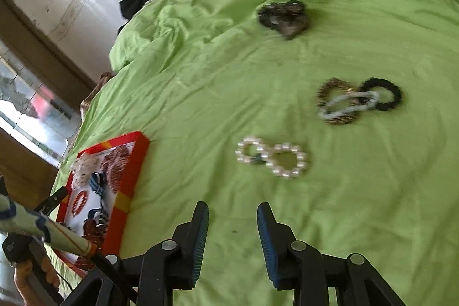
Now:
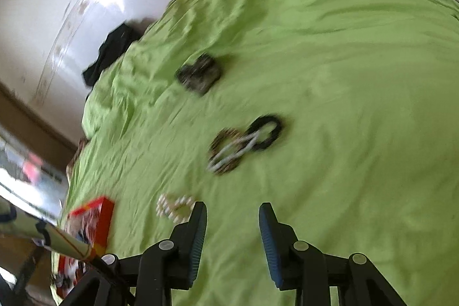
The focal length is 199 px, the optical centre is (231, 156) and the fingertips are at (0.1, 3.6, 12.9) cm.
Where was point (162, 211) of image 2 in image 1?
[248, 157]
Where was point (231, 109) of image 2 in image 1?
[334, 61]
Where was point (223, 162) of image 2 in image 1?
[345, 112]
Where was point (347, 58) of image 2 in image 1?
[445, 58]
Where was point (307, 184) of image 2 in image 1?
[431, 157]
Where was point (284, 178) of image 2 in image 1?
[410, 146]
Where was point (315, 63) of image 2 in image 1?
[418, 50]
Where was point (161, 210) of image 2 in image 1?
[245, 156]
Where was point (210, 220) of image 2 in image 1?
[324, 176]
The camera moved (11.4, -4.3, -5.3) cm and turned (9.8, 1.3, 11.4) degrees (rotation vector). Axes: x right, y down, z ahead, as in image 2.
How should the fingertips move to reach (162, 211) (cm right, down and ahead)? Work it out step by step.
In image 1: (248, 157)
Lens distortion: small
Without the rotation = (248, 157) rotated by (-9.8, -1.3, -11.4) degrees = (247, 188)
Disparity in x = 247 - 162 = 85 px
Pixels from centre = 247 - 231 = 16 px
Depth = (focal length · move right - pixels from centre · move ahead) / disparity = (199 · 11.4 - 16 · (-5.3)) / 85 = (2268.6 - (-84.8)) / 85 = 2353.4 / 85 = 27.7 cm
Right of the camera ≈ -10.4 cm
Down from the camera ≈ 8.2 cm
From the fingertips = (right, down, depth) - fingertips = (-10.4, 8.2, 27.7) - (0.1, 3.6, 12.9) = (-10.5, 4.6, 14.8) cm
Is that point where the fingertips would close? no
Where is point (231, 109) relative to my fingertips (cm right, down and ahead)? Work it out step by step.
In image 1: (334, 61)
Lens distortion: too large to triangulate
Depth by eye ≈ 30.5 cm
Right of the camera ≈ -0.1 cm
Down from the camera ≈ -7.4 cm
From the fingertips = (right, down, depth) - fingertips = (-0.1, -7.4, 30.5) - (0.1, 3.6, 12.9) = (-0.2, -11.0, 17.6) cm
Is that point where the fingertips would close? no
